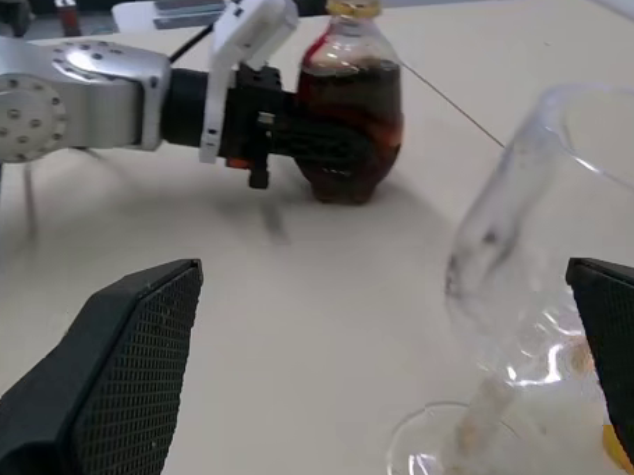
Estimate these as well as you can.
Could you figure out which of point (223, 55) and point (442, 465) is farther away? Point (223, 55)
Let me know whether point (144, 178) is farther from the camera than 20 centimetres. Yes
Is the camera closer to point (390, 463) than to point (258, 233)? Yes
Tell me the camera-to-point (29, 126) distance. Approx. 31.9 centimetres
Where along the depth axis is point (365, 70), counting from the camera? Approx. 35.5 centimetres
